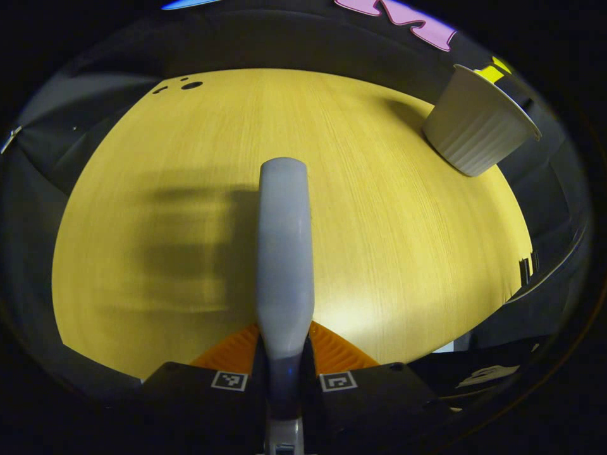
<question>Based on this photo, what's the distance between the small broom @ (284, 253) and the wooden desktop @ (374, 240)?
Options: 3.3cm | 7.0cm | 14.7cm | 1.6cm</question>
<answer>14.7cm</answer>
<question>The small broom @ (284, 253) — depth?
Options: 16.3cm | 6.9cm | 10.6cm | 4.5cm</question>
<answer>10.6cm</answer>
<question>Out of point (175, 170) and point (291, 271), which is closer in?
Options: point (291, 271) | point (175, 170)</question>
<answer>point (291, 271)</answer>
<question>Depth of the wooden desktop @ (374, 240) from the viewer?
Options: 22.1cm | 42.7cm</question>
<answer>22.1cm</answer>
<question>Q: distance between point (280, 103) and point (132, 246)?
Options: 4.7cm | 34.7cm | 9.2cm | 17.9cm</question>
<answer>34.7cm</answer>
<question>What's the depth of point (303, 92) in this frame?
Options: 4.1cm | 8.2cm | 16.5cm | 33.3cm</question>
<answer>33.3cm</answer>
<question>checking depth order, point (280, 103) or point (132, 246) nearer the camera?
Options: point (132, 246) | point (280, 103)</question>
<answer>point (132, 246)</answer>
